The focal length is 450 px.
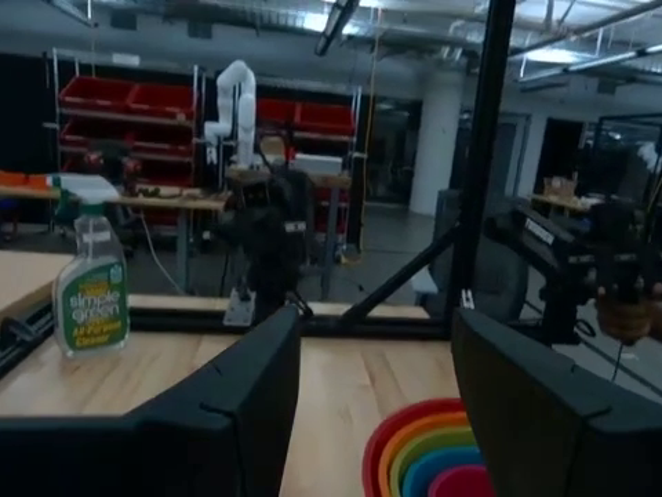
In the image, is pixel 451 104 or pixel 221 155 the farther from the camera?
pixel 451 104

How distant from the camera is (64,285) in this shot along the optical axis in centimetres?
66.9

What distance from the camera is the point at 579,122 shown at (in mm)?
5178

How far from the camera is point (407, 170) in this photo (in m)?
5.500

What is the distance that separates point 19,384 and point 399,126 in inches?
206.05

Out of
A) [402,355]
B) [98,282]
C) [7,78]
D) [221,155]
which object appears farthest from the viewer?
[7,78]

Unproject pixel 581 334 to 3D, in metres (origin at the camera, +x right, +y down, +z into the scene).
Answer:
(0.525, 0.181, 0.913)

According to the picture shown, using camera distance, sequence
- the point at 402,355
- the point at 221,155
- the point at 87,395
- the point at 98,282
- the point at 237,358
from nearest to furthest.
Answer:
the point at 237,358 → the point at 87,395 → the point at 98,282 → the point at 402,355 → the point at 221,155

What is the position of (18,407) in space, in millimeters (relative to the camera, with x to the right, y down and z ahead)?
(-389, 199, 562)

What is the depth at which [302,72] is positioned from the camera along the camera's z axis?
5.208m

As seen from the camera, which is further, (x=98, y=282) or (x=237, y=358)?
(x=98, y=282)

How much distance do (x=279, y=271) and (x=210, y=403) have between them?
0.746 metres

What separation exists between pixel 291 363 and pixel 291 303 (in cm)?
75.0

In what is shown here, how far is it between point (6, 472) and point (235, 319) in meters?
0.827

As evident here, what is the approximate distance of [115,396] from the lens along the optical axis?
1.982 ft

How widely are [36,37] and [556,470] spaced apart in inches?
223.72

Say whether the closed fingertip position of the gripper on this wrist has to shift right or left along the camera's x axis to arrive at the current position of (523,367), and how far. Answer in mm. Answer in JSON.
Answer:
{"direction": "right", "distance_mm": 19}

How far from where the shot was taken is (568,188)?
16.603 feet

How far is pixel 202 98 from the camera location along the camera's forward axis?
12.882ft

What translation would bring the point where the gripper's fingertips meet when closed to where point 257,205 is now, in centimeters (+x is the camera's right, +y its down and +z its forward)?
(-12.4, -8.5, 56.5)

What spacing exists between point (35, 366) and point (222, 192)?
2656 millimetres

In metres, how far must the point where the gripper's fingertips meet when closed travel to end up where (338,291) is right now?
3.348

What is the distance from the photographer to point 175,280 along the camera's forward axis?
3.551 m

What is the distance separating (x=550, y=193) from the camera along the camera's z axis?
16.743 ft

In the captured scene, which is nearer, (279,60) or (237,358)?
(237,358)

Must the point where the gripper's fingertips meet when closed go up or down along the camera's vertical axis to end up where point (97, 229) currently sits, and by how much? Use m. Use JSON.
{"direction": "up", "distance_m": 0.048}

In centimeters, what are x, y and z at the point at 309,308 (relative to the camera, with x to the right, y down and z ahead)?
(-4.2, 11.8, 88.5)
